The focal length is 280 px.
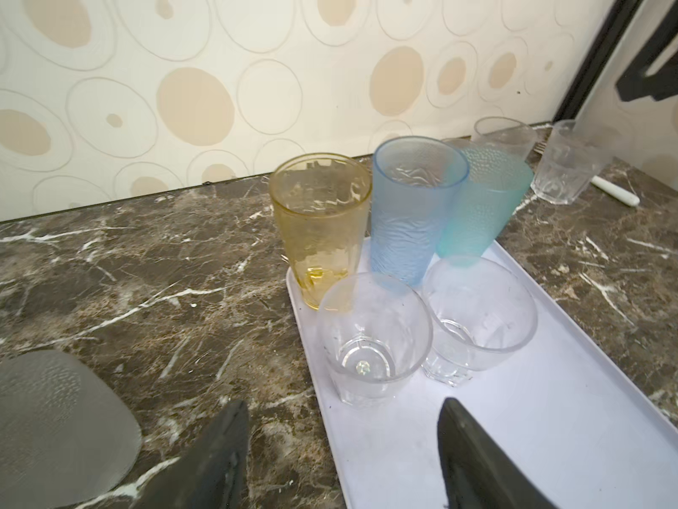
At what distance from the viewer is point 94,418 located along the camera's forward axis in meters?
0.18

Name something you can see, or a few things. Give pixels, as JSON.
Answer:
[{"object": "short clear glass", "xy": [372, 334]}]

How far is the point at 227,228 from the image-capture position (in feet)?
1.33

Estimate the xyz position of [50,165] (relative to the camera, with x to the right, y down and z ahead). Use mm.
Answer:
(-421, -122, 419)

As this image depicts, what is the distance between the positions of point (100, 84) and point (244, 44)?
195 mm

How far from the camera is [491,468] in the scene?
0.214ft

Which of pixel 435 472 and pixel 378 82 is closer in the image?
pixel 435 472

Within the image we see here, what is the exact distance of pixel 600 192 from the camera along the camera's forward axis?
0.46 m

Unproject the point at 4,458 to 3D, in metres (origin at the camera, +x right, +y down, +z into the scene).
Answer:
(-0.177, 0.101, 0.152)

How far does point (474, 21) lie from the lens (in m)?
0.47

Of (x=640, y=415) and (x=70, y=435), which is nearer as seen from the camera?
(x=70, y=435)

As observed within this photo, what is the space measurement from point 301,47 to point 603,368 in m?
0.52

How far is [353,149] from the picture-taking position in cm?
56.2

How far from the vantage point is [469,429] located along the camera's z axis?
0.254 feet

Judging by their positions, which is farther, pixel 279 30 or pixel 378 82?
pixel 378 82

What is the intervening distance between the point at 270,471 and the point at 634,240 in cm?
51.7

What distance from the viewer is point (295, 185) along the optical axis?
25.0 cm

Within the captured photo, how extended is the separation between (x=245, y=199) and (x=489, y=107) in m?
0.53
